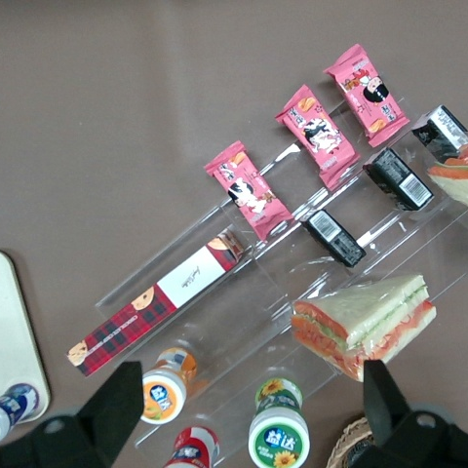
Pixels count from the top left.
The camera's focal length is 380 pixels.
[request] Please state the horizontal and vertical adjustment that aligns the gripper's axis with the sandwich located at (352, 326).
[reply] right 2.7 inches, then down 1.6 inches
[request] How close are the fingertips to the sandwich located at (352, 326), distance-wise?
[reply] 6.6 inches
